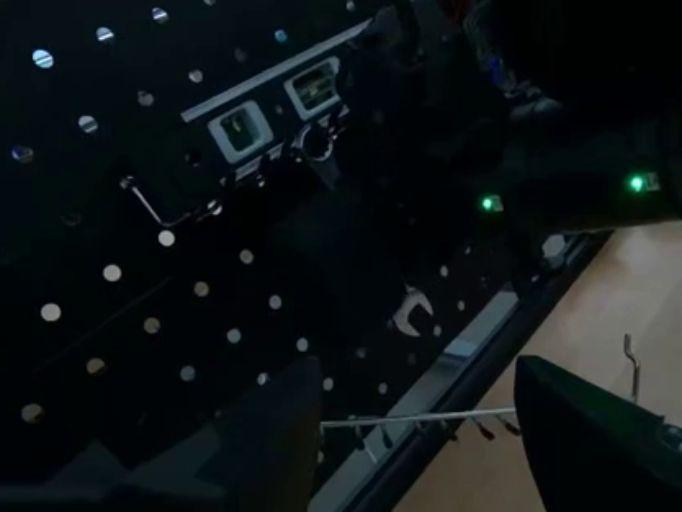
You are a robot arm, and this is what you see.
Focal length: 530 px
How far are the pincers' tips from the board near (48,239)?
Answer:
About 21.1 centimetres.
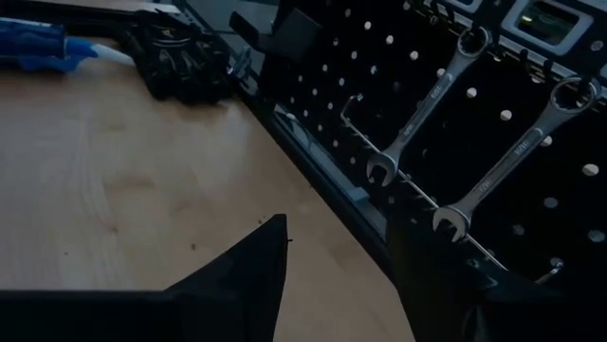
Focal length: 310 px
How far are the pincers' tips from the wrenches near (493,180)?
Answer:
About 17.1 centimetres.
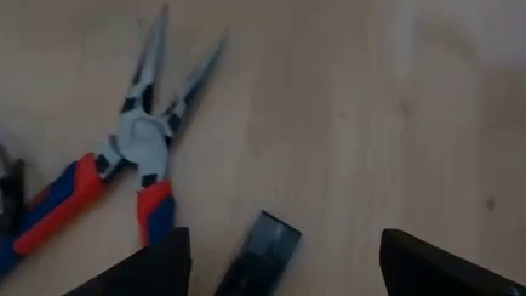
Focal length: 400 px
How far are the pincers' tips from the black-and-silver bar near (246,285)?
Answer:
About 7.0 centimetres.
